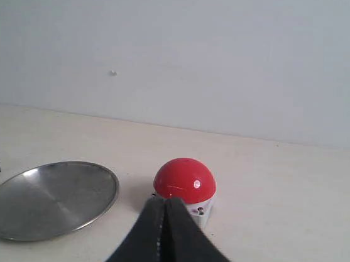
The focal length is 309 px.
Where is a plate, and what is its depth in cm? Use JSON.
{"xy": [49, 198], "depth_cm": 50.3}
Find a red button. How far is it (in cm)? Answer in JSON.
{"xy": [183, 180], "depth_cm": 42.8}
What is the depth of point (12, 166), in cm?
60.8
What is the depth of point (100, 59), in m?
0.765
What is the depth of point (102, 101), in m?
0.823
